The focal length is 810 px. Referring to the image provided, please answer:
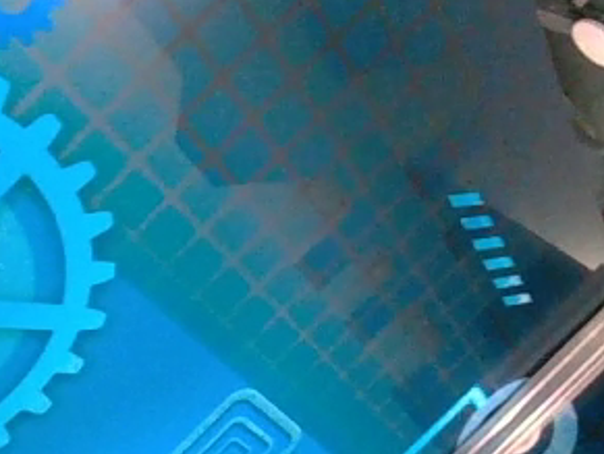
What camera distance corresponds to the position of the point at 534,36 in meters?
0.624

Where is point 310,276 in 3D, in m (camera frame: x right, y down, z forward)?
(0.005, 0.038, 0.612)

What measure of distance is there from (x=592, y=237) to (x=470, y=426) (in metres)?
0.226

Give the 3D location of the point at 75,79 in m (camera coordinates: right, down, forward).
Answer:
(-0.122, -0.079, 0.438)

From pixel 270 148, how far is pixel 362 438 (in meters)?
0.337

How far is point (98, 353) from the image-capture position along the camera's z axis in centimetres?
53.2

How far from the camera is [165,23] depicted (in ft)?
1.489

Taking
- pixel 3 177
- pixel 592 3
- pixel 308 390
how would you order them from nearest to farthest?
pixel 3 177, pixel 308 390, pixel 592 3

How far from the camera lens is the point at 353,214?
0.607 meters

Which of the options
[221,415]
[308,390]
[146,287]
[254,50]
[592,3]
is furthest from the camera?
[592,3]

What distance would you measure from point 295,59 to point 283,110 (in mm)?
33

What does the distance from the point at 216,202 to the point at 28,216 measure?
0.126 metres

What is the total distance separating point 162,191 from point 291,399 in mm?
245

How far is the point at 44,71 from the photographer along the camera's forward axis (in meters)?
0.426

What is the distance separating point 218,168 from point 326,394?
0.852 feet

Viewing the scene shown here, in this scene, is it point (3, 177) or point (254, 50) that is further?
point (254, 50)

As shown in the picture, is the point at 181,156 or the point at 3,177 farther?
the point at 181,156

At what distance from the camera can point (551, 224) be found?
0.756m

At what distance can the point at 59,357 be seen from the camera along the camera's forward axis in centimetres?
51.4

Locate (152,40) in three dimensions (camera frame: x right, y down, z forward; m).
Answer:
(-0.083, -0.102, 0.454)

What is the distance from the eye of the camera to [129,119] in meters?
0.468

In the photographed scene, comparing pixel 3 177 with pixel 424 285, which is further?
pixel 424 285

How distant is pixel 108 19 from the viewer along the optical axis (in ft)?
1.425
